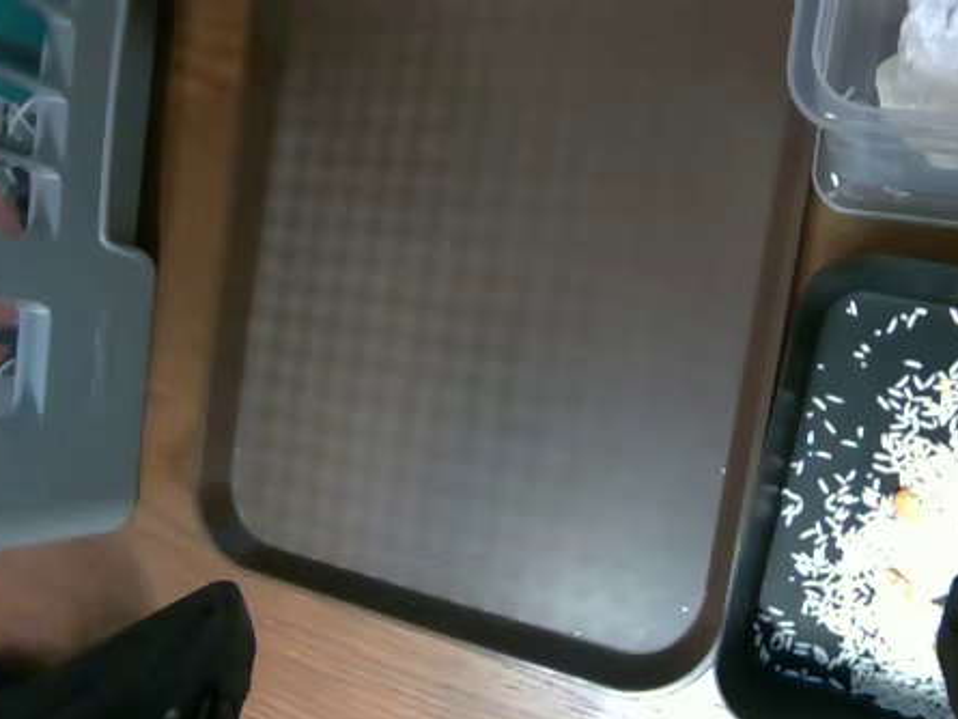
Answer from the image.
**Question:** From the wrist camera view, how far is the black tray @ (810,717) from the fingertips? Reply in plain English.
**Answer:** My estimate: 0.235 metres.

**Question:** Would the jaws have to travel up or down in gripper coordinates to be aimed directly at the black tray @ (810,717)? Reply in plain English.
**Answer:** It's down in the gripper's frame.

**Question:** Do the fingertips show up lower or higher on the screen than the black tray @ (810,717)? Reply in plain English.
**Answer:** The fingertips are higher in the image.

